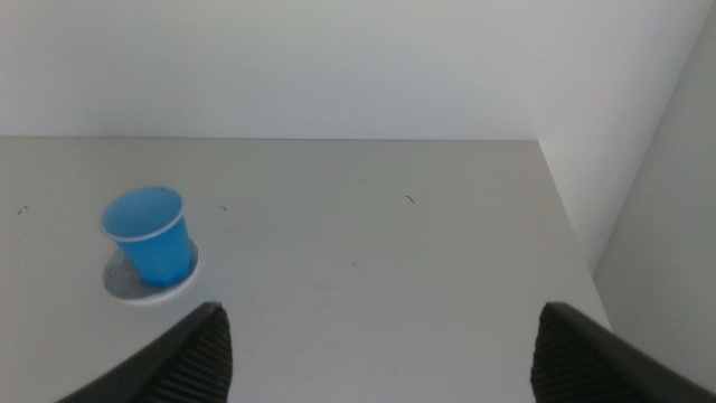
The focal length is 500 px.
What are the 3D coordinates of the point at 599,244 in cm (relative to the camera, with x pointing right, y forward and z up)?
(38.1, 77.9, -6.2)

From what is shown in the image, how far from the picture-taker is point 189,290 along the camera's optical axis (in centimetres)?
47.8

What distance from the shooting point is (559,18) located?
541 mm

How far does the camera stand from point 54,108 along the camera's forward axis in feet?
2.105

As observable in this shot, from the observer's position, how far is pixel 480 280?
48.2 centimetres

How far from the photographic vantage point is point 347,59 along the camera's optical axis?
0.582 m

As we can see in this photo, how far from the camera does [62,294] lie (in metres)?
0.476

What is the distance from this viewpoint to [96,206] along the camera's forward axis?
1.870 feet

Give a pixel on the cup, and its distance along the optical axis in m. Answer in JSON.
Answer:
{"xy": [148, 234], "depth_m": 0.416}

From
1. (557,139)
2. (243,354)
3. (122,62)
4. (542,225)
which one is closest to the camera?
(243,354)

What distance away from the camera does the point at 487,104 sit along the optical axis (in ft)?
2.023

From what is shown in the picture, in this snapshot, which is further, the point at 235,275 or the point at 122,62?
the point at 122,62

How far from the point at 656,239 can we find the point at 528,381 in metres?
0.356

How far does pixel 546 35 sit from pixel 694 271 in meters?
0.310

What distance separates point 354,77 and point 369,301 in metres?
0.274

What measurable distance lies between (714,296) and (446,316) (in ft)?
1.003

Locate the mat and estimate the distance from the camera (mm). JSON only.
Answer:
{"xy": [132, 284], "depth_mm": 481}

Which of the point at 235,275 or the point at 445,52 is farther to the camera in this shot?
the point at 445,52

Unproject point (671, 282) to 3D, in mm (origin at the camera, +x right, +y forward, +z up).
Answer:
(385, 608, -94)
